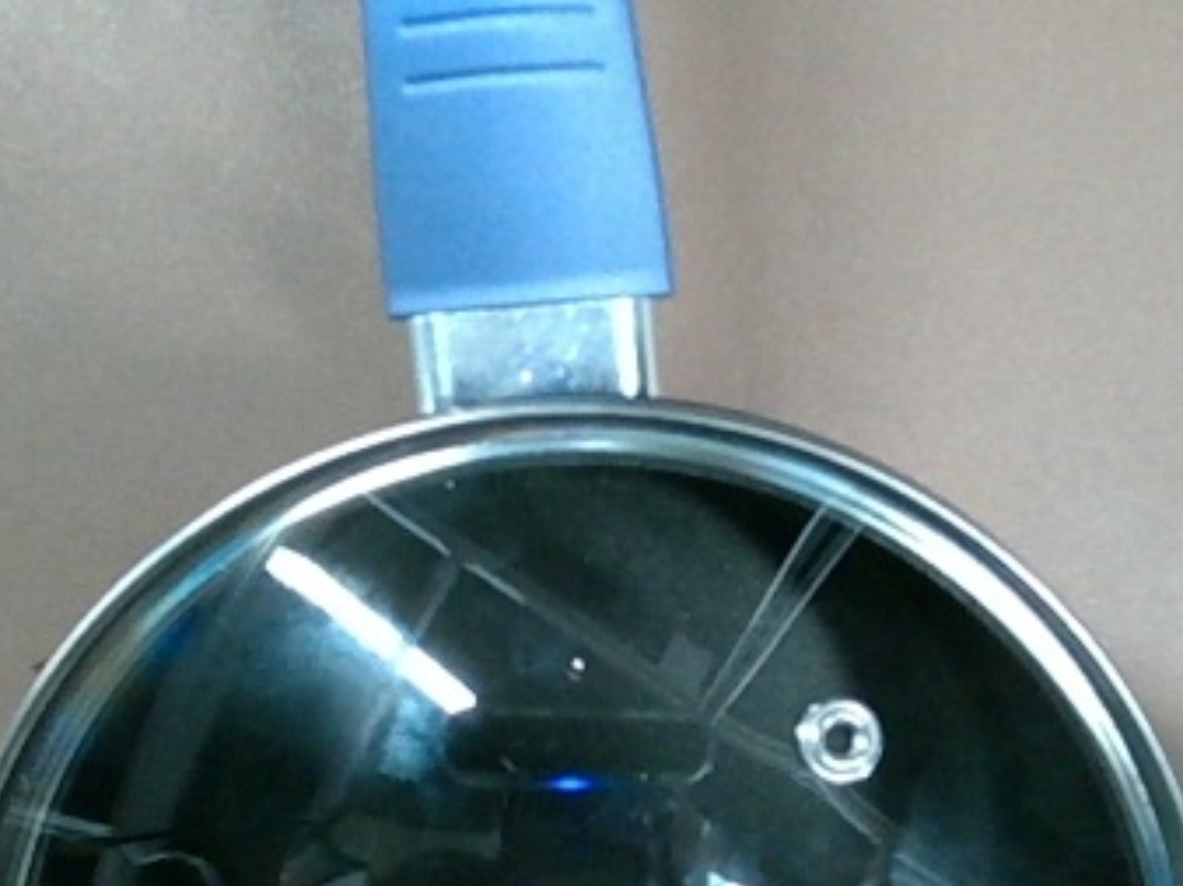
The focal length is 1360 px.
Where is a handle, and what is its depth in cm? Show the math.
Pixel: (516, 180)
Opposite edges: (370, 50), (631, 26)
Size in the image = sqrt((631 - 370)^2 + (50 - 26)^2) = 262 px
Physical size ≈ 3.1 cm
Distance from the camera = focal length * physical size / size in the image = 1360 * 3.1 / 262 = 16.1 cm
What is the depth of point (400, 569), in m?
0.182
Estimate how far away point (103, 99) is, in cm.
24.5
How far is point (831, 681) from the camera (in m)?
0.188
